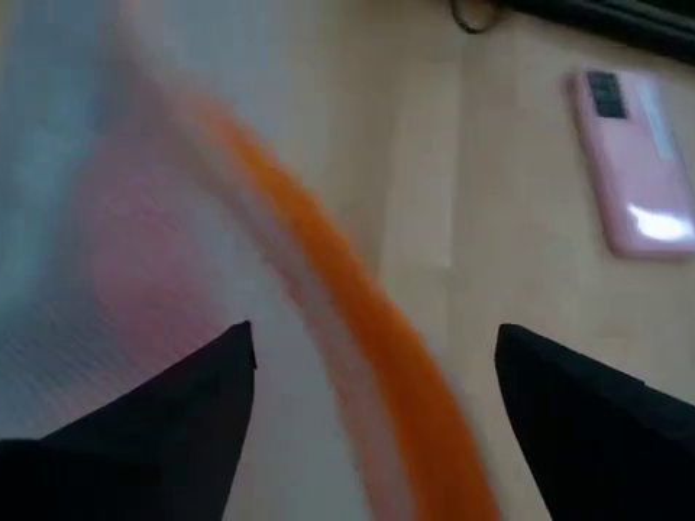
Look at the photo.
how far forward must the claw go to be level with the pink case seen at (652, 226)
Roughly is fine. Tell me briefly.
21 centimeters along the approach axis.

Checking alignment with the pink case: does the arm go left or right? Tell me briefly.
Right, that's it.

